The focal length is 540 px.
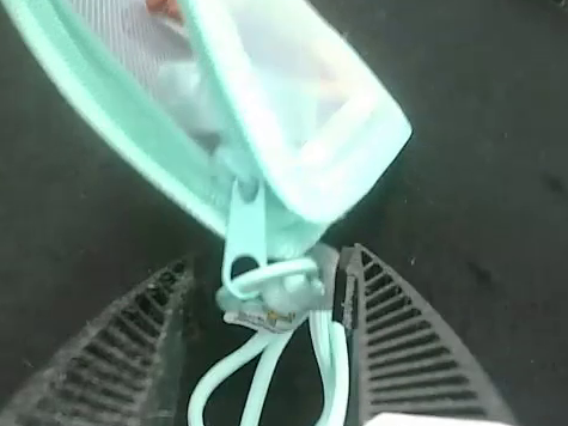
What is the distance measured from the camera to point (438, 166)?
0.27 meters

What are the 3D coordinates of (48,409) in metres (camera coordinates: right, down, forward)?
(-0.037, 0.031, 0.085)

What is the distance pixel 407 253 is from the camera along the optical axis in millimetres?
236

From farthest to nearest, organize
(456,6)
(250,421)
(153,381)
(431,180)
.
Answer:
(456,6) → (431,180) → (250,421) → (153,381)

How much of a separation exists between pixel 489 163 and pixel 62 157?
0.674 ft

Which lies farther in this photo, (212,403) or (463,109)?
(463,109)

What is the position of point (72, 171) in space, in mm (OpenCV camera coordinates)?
(-85, -17, 214)

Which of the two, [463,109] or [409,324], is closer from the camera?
[409,324]

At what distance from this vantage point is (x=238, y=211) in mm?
124

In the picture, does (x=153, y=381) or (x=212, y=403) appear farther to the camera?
(x=212, y=403)

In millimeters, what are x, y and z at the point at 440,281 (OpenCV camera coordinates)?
(67, 29, 233)

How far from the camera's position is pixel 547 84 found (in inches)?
13.03

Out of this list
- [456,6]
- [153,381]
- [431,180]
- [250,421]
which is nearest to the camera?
[153,381]

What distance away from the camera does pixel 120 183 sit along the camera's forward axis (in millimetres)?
217

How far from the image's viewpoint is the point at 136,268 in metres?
0.20

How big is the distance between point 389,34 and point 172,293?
249mm

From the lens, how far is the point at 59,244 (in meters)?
0.20

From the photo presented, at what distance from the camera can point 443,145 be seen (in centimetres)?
27.9

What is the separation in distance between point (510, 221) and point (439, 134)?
56 millimetres

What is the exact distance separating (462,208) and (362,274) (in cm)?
14.9

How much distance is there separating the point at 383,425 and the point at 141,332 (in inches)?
1.94

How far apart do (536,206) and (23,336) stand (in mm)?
236

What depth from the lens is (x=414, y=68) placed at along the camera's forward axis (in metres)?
0.31
